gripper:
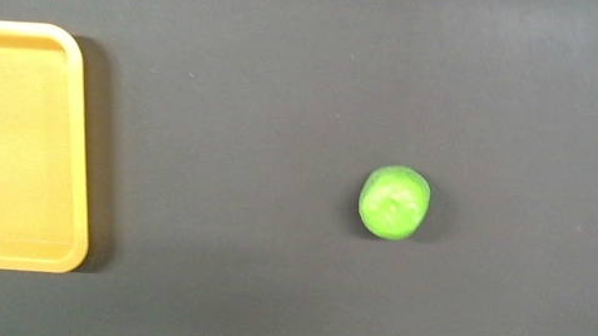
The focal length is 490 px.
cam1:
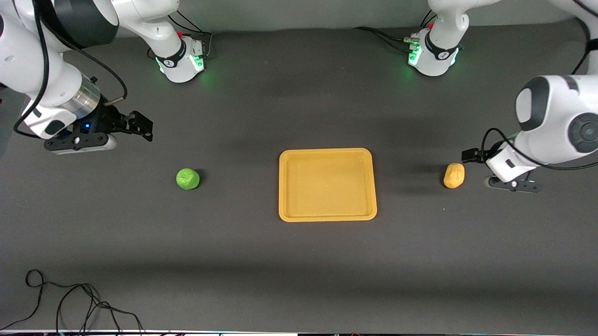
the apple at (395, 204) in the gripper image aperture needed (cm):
6.8
